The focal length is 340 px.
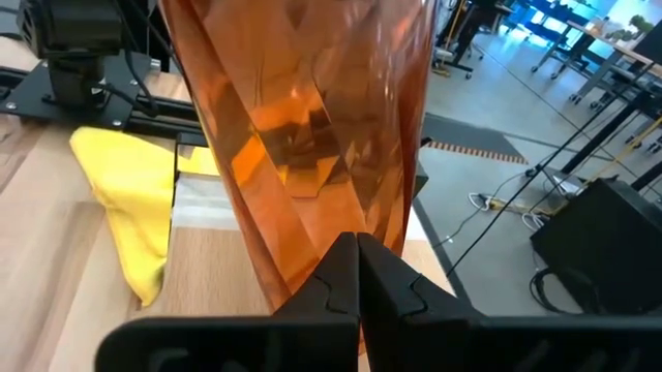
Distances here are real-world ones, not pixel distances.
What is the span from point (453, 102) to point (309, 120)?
3719mm

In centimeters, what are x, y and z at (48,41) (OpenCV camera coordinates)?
(-29.7, -15.5, 35.2)

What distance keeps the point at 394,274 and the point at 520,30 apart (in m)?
5.983

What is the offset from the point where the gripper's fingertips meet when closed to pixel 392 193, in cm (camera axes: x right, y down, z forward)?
(1.4, -1.6, 2.2)

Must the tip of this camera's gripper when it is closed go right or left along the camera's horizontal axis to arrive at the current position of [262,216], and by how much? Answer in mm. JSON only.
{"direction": "left", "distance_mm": 35}

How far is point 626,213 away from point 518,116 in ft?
8.408

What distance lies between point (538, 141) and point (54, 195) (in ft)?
13.456

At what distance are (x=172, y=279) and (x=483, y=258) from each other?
2.034 meters

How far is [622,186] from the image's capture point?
1777 mm

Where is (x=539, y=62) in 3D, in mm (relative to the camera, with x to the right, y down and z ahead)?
(3067, -1830, 4846)

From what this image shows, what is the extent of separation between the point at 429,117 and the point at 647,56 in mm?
1629

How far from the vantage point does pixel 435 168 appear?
2.503 m

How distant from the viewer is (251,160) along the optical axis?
0.118m

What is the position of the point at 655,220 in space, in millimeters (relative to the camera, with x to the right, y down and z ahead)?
(1520, 151, 1551)

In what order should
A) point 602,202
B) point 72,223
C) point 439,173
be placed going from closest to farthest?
point 72,223
point 602,202
point 439,173

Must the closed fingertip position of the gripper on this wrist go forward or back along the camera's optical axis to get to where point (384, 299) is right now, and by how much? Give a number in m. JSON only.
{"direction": "back", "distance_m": 0.038}

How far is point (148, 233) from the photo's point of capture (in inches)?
13.67

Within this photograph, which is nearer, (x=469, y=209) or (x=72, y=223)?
(x=72, y=223)

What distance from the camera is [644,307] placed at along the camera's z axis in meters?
1.485

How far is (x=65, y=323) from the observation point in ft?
0.899

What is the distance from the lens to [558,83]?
15.956ft

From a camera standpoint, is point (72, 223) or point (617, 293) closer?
point (72, 223)

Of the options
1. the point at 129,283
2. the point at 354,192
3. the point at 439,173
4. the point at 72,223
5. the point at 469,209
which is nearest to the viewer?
the point at 354,192

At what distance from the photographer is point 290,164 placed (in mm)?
120

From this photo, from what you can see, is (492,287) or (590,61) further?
(590,61)

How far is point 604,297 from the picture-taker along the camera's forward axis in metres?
1.637

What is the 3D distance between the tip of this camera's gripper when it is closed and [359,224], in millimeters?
21
